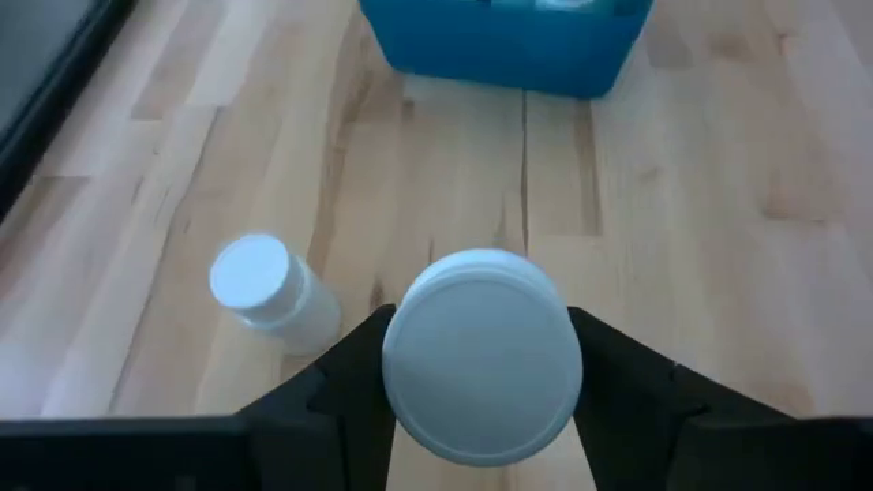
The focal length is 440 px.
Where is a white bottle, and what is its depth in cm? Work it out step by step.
Location: (265, 284)
Opposite edges: (251, 327), (304, 264)
Apparent size = sqrt((304 - 251)^2 + (327 - 264)^2) = 82 px
Real size: about 3.8 cm
Depth = focal length * real size / apparent size = 440 * 3.8 / 82 = 20.4 cm
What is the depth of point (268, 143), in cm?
32.3
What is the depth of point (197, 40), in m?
0.389
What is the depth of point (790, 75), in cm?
30.3
